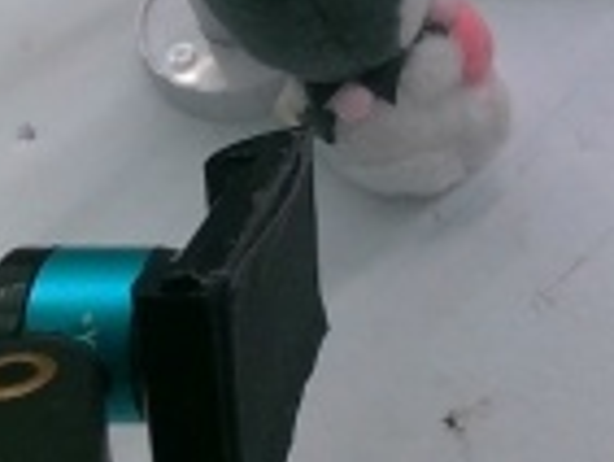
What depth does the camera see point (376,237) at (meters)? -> 0.267
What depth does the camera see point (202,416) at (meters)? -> 0.080
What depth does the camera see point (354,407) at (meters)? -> 0.249
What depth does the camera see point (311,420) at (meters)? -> 0.249
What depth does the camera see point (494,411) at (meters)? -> 0.242
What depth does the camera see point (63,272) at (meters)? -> 0.086
